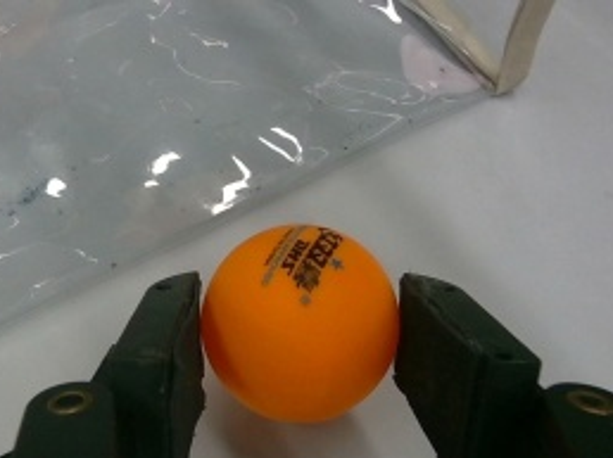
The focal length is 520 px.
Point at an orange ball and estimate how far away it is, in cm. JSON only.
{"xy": [298, 326], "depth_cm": 7.6}
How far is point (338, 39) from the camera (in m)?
0.187
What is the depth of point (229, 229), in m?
0.147
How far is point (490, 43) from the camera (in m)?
0.188
